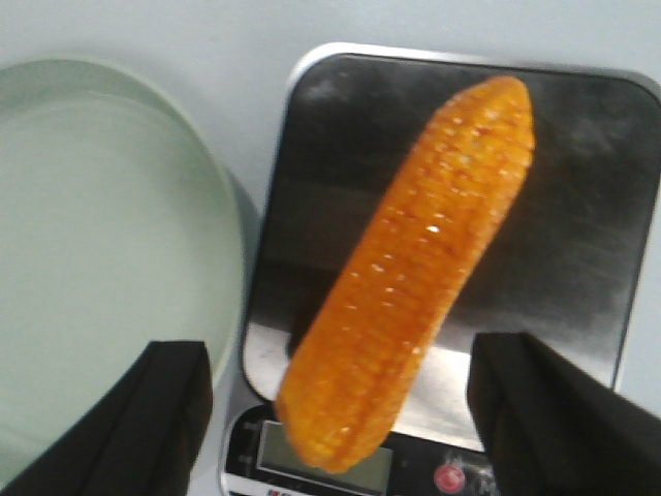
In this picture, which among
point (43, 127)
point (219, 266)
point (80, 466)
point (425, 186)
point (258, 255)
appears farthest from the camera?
point (43, 127)

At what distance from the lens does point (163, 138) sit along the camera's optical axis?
0.785ft

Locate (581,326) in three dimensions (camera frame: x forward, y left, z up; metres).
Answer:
(0.178, -0.089, -0.031)

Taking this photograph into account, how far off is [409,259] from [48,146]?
19.9 cm

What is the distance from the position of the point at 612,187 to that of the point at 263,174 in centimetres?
14.3

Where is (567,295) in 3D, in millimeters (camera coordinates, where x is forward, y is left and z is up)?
(179, -84, -21)

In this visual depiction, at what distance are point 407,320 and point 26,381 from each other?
0.682ft

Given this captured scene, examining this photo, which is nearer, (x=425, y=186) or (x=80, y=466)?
(x=80, y=466)

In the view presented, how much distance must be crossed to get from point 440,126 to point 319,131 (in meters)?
0.055

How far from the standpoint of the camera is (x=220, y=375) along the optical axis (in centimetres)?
21.1

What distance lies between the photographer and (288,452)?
0.213 metres

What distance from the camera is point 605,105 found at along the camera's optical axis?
0.178m

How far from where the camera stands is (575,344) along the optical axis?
179 millimetres

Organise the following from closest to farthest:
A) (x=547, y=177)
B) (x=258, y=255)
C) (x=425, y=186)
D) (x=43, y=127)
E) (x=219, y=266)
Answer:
(x=425, y=186) < (x=547, y=177) < (x=258, y=255) < (x=219, y=266) < (x=43, y=127)

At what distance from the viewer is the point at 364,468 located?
20.7cm

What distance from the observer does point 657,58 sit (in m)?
0.207

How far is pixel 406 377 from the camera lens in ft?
0.510

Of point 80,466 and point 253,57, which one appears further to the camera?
point 253,57

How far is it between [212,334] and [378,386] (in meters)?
0.102

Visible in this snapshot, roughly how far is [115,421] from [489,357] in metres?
0.070

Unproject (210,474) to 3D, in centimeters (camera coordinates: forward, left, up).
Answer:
(24.6, 5.6, -11.5)

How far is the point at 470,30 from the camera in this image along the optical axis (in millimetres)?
219

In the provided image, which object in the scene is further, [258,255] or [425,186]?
[258,255]
